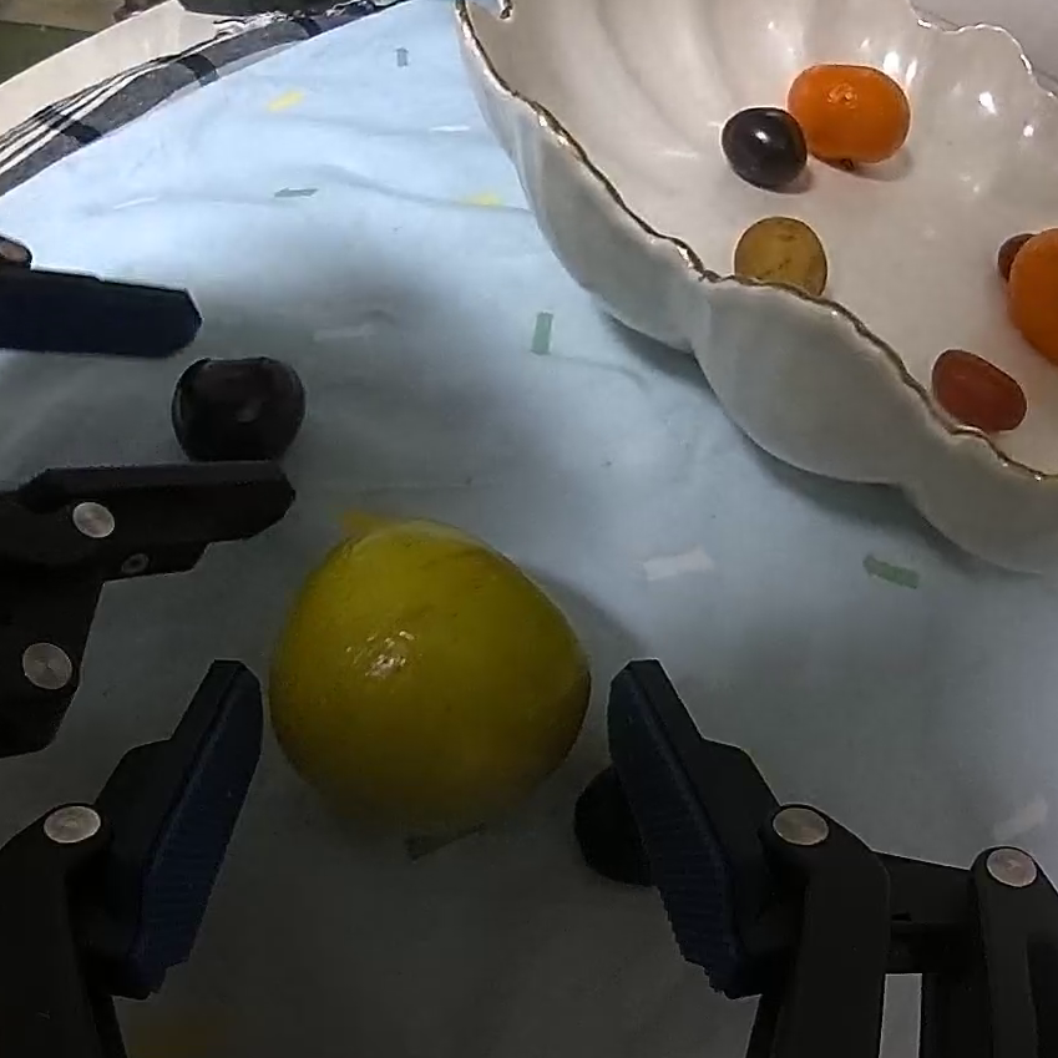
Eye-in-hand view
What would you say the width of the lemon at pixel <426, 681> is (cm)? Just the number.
4.4
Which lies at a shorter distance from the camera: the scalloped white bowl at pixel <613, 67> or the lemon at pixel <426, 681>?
lemon
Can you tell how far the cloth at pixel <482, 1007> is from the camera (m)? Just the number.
0.101
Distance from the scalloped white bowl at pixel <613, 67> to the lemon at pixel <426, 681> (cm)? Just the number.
22.1
